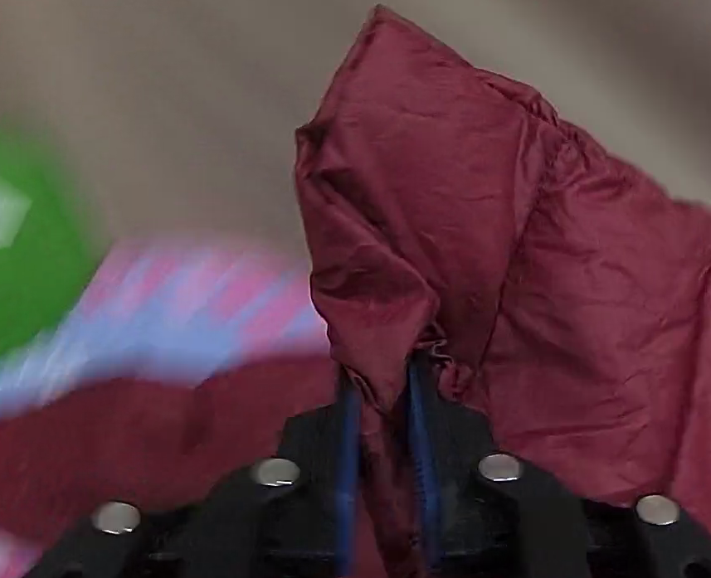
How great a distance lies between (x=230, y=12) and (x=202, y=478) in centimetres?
34.0

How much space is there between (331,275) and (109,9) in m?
0.38

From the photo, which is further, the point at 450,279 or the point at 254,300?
the point at 254,300

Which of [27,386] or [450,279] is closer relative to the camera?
[450,279]

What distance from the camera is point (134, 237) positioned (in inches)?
22.63

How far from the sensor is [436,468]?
0.09m

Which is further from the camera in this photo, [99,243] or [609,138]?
[99,243]

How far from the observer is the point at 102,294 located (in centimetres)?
54.4

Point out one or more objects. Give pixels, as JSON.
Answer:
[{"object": "jacket", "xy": [457, 218]}]

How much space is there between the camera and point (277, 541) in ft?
0.24

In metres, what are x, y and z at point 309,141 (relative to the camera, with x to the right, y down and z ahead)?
(-0.011, -0.036, 0.121)

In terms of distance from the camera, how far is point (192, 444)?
15.29 inches

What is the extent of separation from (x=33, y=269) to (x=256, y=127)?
39.6 cm

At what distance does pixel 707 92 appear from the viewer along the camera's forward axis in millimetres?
222

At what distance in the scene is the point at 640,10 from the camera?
0.21 metres

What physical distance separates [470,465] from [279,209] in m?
0.39

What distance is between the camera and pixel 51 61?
1.389 feet

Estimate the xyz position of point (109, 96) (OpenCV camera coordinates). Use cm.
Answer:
(-24.1, -18.1, 42.9)
